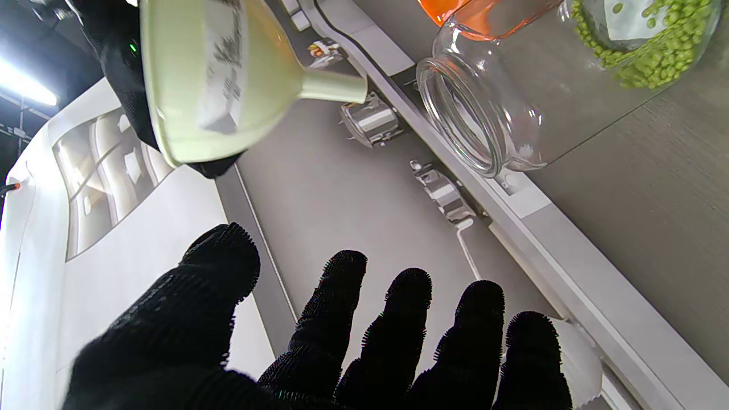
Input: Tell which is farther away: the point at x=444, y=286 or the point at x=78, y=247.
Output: The point at x=78, y=247
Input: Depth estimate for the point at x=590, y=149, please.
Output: 0.335m
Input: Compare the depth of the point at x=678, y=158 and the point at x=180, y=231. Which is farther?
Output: The point at x=180, y=231
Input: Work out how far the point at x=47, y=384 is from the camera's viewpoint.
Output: 0.576m
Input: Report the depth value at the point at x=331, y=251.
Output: 0.526m
